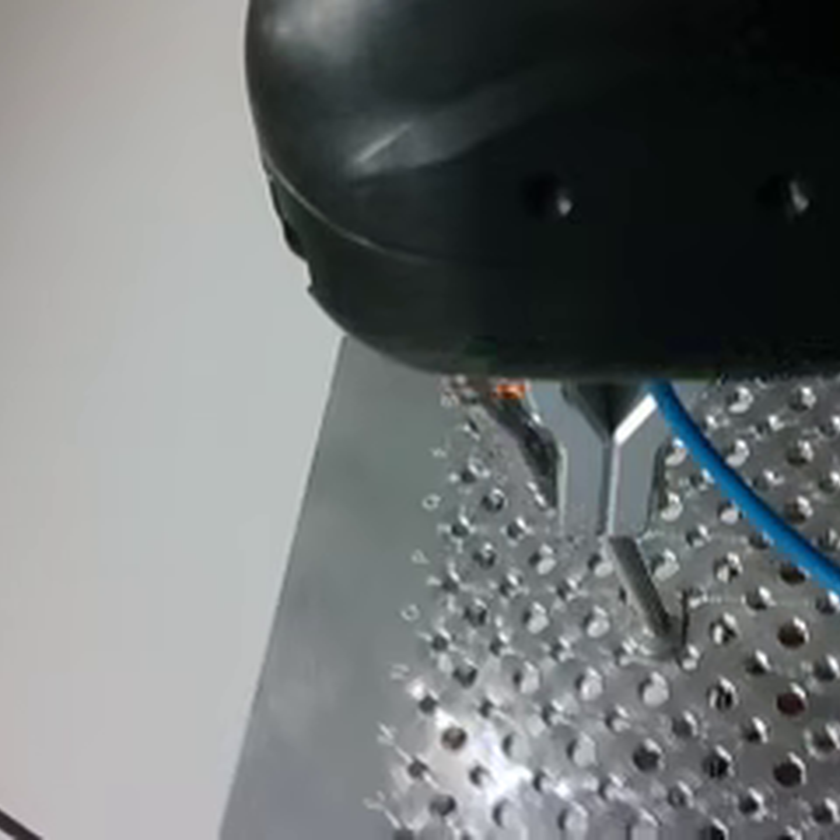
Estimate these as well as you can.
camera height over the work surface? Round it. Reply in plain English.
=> The camera is 32 cm above the work surface.
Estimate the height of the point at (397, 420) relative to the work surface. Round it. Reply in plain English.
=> The point at (397, 420) is 0 cm above the work surface.
